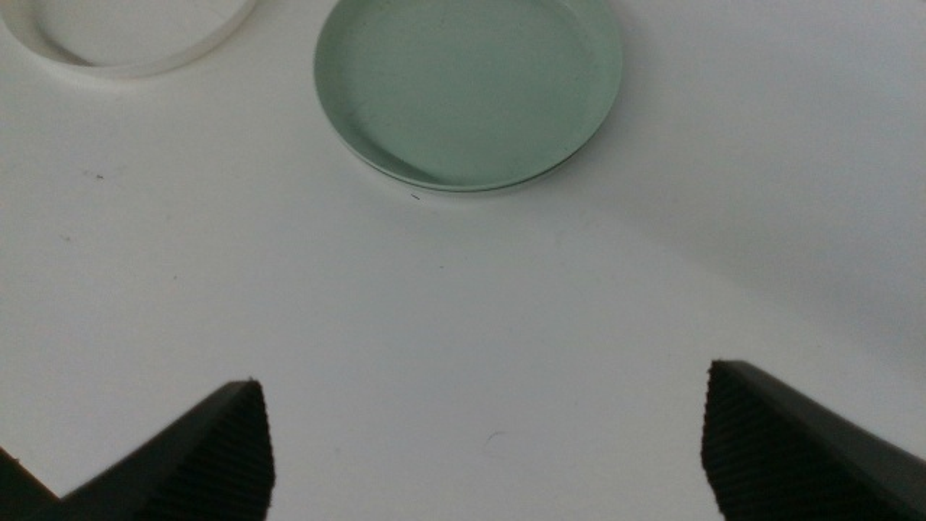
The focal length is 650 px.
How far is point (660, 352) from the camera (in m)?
0.34
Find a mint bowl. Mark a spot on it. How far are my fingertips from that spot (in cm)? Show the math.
Where the fingertips would meet: at (493, 440), depth: about 11.9 cm
Mint bowl: at (470, 87), depth: about 41.0 cm
Forward = object depth - fingertip depth = 41.0 - 11.9 = 29.1 cm
Right of the fingertips: about 0.4 cm
Down from the fingertips: about -14.3 cm
Total distance = sqrt(forward^2 + right^2 + down^2) = sqrt(29.1^2 + 0.4^2 + (-14.3)^2) = 32.4 cm
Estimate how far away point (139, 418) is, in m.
0.33
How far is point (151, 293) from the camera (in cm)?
36.2
